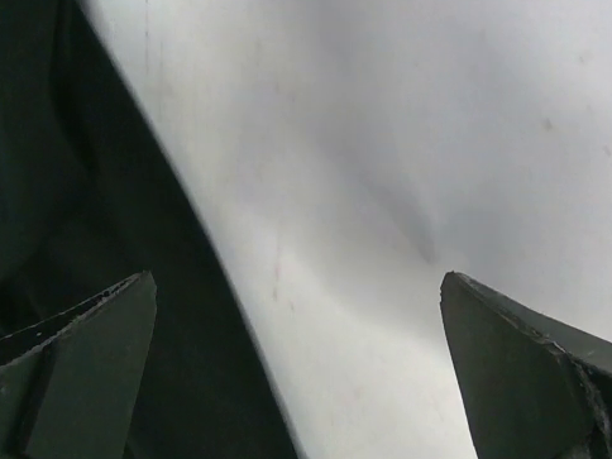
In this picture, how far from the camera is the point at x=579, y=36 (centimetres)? 14.0 cm
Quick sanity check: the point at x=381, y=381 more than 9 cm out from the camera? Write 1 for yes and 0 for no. 1
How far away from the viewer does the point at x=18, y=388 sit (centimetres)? 7.7 cm
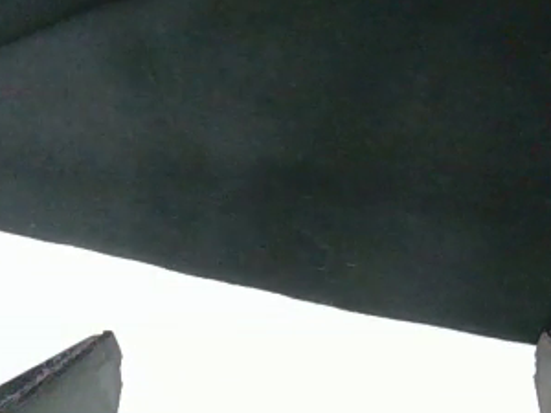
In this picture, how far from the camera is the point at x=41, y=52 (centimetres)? 20.3 cm
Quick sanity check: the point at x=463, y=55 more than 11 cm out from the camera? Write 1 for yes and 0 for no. 1
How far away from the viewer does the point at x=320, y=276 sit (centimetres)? 18.6 cm
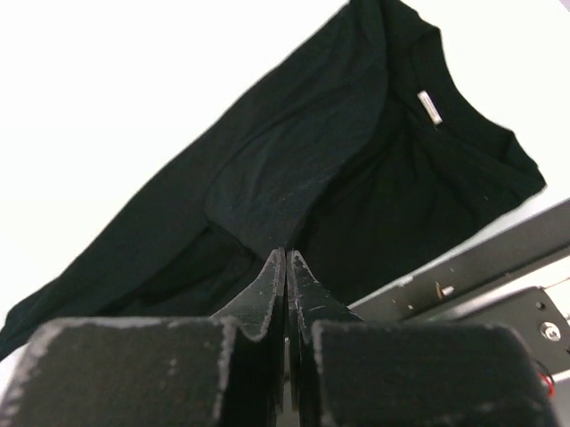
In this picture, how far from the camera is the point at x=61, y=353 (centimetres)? 3.0 cm
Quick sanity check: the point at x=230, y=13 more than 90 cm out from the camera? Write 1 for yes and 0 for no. 0
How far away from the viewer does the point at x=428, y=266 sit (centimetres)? 35.2 cm
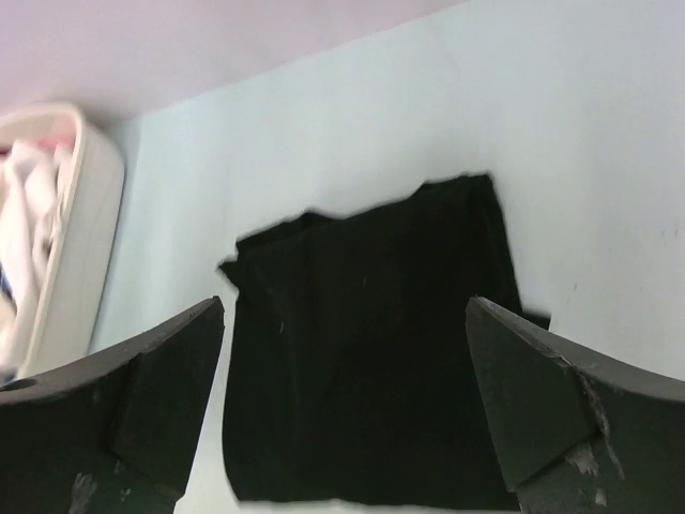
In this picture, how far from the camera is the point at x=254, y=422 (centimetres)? 39.2 cm
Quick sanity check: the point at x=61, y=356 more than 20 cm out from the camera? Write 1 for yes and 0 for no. 1
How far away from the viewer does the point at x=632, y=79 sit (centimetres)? 32.1 cm
